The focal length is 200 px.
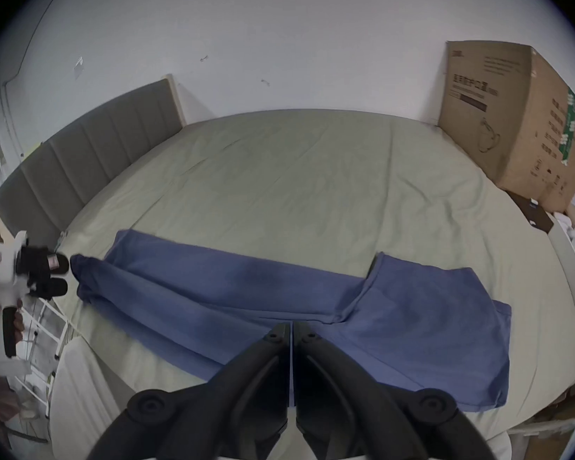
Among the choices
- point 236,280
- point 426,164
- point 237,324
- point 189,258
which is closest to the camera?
point 237,324

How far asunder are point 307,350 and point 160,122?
127.5cm

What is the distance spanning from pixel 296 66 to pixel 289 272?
3.360ft

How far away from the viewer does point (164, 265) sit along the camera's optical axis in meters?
0.271

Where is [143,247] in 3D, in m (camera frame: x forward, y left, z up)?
(0.301, 0.262, -0.027)

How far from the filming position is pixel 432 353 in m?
0.148

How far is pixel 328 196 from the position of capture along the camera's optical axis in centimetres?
35.9

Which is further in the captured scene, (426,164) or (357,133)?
(357,133)

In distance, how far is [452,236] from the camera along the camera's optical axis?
0.266 meters

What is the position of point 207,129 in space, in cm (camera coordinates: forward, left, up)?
(84.0, 38.5, 48.9)

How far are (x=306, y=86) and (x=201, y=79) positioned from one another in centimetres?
61.6

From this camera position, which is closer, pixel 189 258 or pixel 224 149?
pixel 189 258

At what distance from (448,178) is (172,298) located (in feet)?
2.049

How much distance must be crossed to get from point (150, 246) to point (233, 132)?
0.582 metres

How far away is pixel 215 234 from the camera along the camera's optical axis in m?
0.316

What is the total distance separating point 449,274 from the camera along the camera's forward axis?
217 millimetres

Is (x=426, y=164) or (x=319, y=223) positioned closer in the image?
(x=319, y=223)

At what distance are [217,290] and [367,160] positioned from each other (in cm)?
44.0

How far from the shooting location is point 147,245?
0.997 ft

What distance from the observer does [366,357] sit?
16.0 centimetres

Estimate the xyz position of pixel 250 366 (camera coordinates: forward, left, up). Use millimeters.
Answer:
(64, 15, -52)

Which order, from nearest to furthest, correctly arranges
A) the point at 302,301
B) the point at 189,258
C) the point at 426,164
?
the point at 302,301, the point at 189,258, the point at 426,164

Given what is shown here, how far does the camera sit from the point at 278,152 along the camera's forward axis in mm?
519
